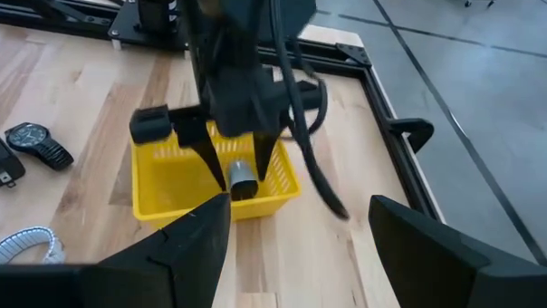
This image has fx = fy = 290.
Q: Which is further off, the spot at pixel (482,44) or the spot at pixel (465,166)? Return JSON.
A: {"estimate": "spot at pixel (482,44)"}
Q: In terms of distance from the camera, does the spot at pixel (418,186) exceed the spot at pixel (530,62)? Return JSON.
A: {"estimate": false}
Q: Estimate the real-world distance between the spot at pixel (482,44) and the spot at pixel (174,29). Measure in metres. Return JSON.
A: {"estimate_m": 3.89}
Q: Assess if the spot at pixel (518,88) is at a larger distance from the camera than the spot at pixel (174,29). Return JSON.
A: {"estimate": true}
Q: Find out if the spot at pixel (100,98) is farther than 0.2 metres from the camera
Return JSON.
A: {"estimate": true}
Q: How long would a straight line from the spot at pixel (100,98) to the spot at pixel (418,186) be (metres)? Return JSON.
A: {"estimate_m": 0.44}
